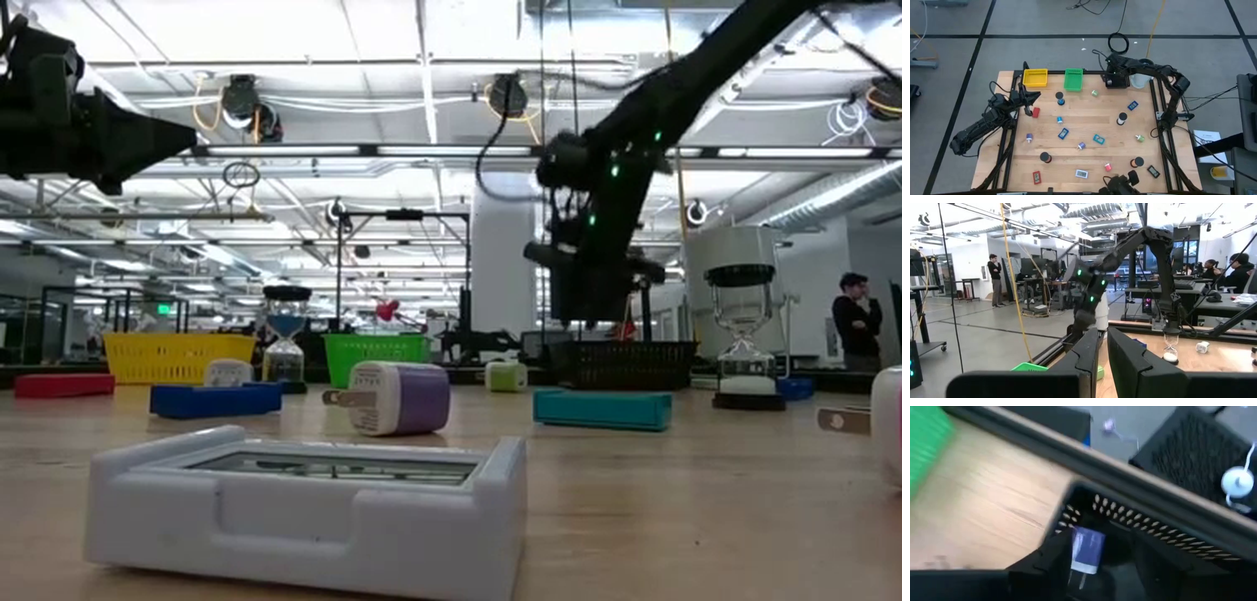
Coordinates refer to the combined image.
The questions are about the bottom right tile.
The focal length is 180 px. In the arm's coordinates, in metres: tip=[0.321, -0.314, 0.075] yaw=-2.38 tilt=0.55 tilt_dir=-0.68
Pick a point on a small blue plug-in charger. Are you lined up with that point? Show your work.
Small blue plug-in charger: at (1087, 549)
Spot straight below the gripper: (1100, 535)
Gap right in the image ≈ -0.010 m
Gap up in the image ≈ -0.011 m
Image right, in the arm's axes = (cos(yaw), sin(yaw)) = (cos(-2.38), sin(-2.38)) = (-0.724, -0.690)
Image up, in the arm's axes = (-sin(yaw), cos(yaw)) = (0.690, -0.724)
Move = gap right × image right + gap up × image up = -0.010 × (-0.724, -0.690) + (-0.011) × (0.690, -0.724) = (0.000, 0.015) m
Target = tip + move = (0.321, -0.314) + (0.000, 0.015) = (0.321, -0.299) m
Length of the move = √(0.000² + 0.015²) = 0.015 m
Lined up (within 0.02 m)? 0.015 < 0.02, so yes
